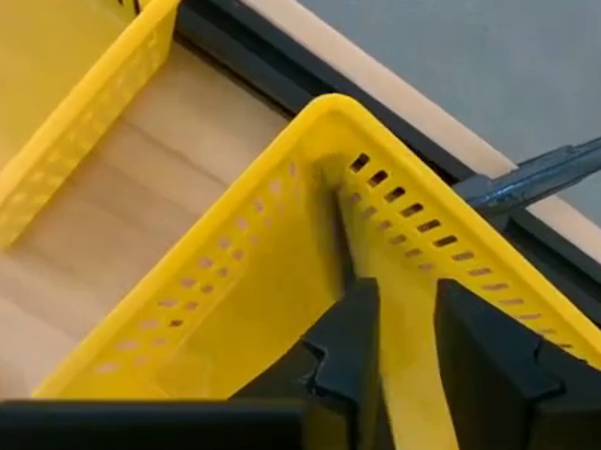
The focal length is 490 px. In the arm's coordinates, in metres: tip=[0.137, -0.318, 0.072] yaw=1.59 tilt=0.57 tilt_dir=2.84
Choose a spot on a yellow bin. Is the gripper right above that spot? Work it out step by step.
Yellow bin: pixel (32, 20)
Spot straight below the gripper: (354, 298)
Offset right in the picture ≈ -0.112 m
Offset up in the picture ≈ 0.090 m
Picture right, in the arm's axes = (cos(yaw), sin(yaw)) = (cos(1.59), sin(1.59)) = (-0.019, 1.000)
Picture up, in the arm's axes = (-sin(yaw), cos(yaw)) = (-1.000, -0.019)
Move = offset right * picture right + offset up * picture up = -0.112 * (-0.019, 1.000) + 0.090 * (-1.000, -0.019) = (-0.088, -0.114) m
Goal = tip + move = (0.137, -0.318) + (-0.088, -0.114) = (0.049, -0.432) m
Length of the move = sqrt((-0.088)^2 + (-0.114)^2) = 0.144 m
Lined up (within 0.02 m)? 0.144 >= 0.02, so no
